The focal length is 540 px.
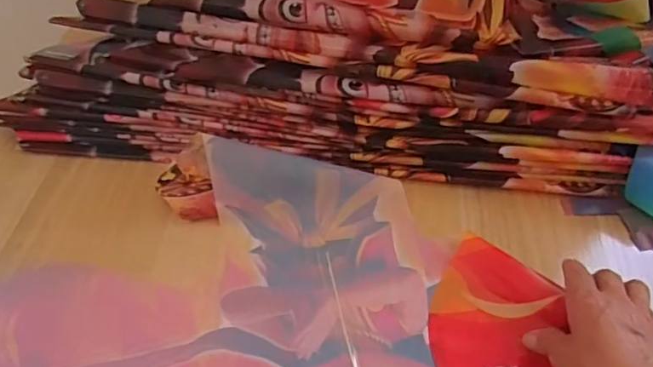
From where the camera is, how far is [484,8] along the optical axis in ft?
1.965

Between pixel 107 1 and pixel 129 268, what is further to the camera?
pixel 107 1

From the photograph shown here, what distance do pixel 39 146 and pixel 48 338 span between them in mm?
235

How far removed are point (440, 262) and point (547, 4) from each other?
1.308ft

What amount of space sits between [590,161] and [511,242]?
12.1 cm

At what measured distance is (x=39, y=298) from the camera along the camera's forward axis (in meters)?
0.500

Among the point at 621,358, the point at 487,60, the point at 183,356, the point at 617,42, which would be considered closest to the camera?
the point at 621,358

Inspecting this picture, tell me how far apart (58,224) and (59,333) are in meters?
0.124

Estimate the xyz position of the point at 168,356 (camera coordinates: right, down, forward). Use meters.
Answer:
(-0.137, 0.150, 0.472)

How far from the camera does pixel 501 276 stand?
1.667 feet

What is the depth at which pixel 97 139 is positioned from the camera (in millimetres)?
604

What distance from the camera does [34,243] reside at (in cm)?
54.0

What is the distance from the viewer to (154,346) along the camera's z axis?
47.6cm

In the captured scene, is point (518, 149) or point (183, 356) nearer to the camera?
point (183, 356)

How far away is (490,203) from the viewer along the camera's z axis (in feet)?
1.911

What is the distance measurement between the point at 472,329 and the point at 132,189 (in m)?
0.374

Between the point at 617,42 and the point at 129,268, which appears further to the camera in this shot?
the point at 617,42

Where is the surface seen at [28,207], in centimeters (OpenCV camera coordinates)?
(-31.5, 2.5, 56.9)

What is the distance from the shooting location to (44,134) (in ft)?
1.964

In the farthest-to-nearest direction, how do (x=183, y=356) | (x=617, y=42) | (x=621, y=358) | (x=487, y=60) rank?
(x=617, y=42), (x=487, y=60), (x=183, y=356), (x=621, y=358)

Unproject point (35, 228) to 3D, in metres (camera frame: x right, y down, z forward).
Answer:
(-0.299, 0.046, 0.553)

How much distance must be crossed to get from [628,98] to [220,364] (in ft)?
1.526

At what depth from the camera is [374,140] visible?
1.935 feet
